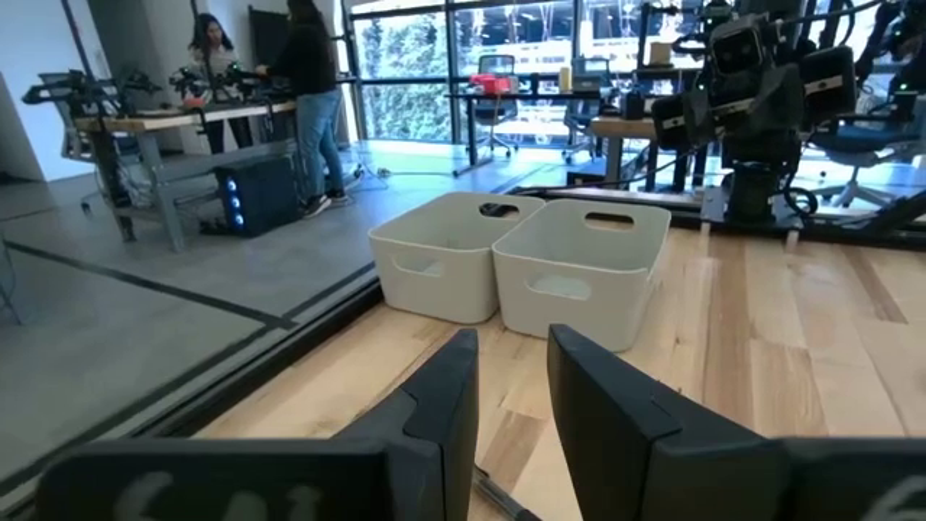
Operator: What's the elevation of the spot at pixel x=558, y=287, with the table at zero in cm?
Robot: 5.1 centimetres.
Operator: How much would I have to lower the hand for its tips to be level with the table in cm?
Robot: 18.3 centimetres.
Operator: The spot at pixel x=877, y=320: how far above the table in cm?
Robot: 0.0 centimetres.
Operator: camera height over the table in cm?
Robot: 24.7 centimetres.
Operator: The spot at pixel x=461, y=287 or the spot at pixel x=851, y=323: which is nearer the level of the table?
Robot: The spot at pixel x=851, y=323.
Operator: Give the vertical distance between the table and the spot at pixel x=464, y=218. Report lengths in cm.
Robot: 3.9 centimetres.
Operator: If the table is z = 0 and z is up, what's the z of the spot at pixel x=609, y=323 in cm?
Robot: 3.2 centimetres.
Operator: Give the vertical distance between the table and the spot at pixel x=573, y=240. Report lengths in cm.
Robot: 2.6 centimetres.
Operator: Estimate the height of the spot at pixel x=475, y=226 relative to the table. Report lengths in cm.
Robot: 3.0 centimetres.
